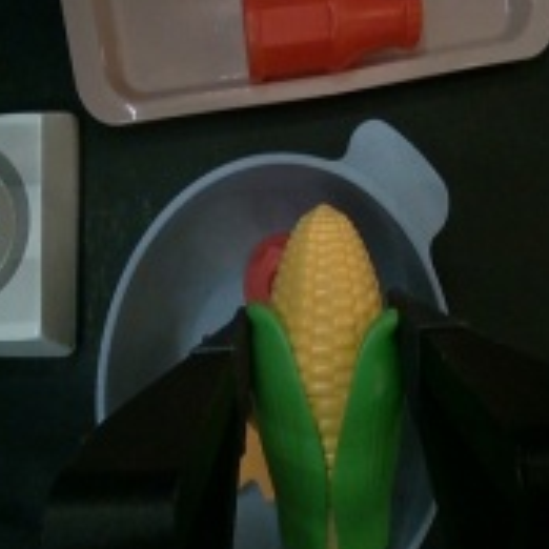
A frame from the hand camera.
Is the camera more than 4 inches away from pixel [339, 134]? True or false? true
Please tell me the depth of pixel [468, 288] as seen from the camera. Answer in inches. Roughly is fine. approximately 9 inches
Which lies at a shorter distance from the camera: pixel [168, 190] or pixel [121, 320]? pixel [121, 320]
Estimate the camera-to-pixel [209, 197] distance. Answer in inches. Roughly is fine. approximately 7 inches
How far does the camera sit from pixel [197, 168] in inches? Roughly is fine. approximately 9 inches
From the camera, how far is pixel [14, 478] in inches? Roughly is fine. approximately 9 inches
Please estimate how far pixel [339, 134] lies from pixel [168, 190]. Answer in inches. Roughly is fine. approximately 3 inches
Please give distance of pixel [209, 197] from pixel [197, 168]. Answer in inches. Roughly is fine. approximately 2 inches
